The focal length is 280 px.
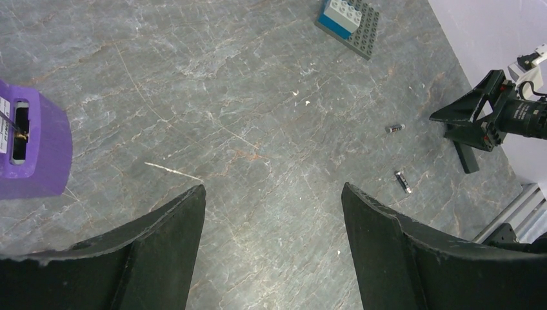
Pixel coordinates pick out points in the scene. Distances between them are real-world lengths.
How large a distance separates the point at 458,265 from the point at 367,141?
0.446 metres

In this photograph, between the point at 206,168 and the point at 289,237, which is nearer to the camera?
the point at 206,168

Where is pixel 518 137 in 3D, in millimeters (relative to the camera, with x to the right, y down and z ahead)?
(592, -42, 675)

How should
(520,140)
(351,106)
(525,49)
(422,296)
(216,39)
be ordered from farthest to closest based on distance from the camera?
(520,140) > (525,49) > (351,106) > (216,39) > (422,296)

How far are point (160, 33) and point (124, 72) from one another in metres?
0.077

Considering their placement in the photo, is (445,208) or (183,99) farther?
(445,208)

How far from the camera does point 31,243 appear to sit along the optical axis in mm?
261

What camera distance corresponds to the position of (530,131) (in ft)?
1.424

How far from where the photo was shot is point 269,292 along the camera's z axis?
0.343 metres

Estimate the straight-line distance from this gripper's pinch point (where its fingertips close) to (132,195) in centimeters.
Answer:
22.6

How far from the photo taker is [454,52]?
0.697 meters

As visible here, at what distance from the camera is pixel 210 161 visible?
1.166ft

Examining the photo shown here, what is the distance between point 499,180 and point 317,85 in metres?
0.503

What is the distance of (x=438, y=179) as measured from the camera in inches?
21.24

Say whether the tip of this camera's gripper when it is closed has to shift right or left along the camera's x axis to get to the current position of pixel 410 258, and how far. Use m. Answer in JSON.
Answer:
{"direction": "right", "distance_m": 0.038}

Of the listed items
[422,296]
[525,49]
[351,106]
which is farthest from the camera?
[525,49]

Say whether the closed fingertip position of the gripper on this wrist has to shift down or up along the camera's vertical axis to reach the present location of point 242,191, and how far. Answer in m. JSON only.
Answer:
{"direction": "down", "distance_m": 0.028}

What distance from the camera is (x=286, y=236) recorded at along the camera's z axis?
373mm

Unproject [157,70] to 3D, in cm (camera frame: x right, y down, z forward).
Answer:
(-15.5, -10.9, 35.7)

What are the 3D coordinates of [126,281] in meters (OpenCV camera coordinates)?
(-0.038, 0.032, 0.070)

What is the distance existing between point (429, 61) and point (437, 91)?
75mm

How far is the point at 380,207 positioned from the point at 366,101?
43.4 cm

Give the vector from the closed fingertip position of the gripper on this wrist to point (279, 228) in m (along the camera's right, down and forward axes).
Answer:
(0.005, 0.078, 0.222)

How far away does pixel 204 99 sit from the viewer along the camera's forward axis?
1.227 ft

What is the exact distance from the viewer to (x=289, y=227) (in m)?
0.378

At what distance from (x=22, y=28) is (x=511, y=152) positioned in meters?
0.957

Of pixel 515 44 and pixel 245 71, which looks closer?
pixel 245 71
